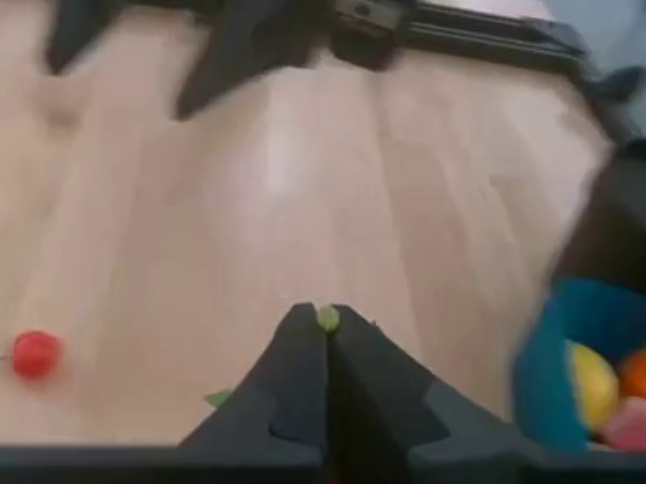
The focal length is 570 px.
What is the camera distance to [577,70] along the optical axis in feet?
2.13

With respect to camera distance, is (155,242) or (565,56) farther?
(565,56)

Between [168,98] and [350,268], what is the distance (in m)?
0.21

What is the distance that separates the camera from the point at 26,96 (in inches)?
16.39

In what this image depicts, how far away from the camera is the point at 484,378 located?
0.35 metres

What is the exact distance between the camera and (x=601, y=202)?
1.145ft

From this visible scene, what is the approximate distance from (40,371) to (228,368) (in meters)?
0.10

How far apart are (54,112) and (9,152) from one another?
0.182 feet

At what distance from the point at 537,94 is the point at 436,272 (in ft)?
1.02

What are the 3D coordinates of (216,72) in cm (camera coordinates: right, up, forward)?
(-3.7, 5.9, 19.4)

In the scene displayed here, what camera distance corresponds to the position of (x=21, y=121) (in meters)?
0.40

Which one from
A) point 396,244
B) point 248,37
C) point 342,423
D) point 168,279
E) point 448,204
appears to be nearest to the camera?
point 342,423

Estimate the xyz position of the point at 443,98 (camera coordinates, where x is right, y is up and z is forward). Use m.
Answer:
(0.115, 0.140, 0.564)

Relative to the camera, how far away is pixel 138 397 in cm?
28.6

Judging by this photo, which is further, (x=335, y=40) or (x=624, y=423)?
(x=624, y=423)

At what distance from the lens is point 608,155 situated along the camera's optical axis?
1.217 ft

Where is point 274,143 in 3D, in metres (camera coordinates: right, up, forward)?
(-0.040, 0.079, 0.453)

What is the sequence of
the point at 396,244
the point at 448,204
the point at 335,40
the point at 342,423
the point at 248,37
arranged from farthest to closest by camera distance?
the point at 448,204 > the point at 396,244 > the point at 335,40 > the point at 248,37 > the point at 342,423

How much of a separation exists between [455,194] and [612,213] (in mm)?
141

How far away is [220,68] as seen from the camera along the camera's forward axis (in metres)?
0.20

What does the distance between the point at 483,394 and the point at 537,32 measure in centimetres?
49.6

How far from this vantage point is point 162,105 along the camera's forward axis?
0.45 metres

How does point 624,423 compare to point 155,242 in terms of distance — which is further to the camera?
point 155,242
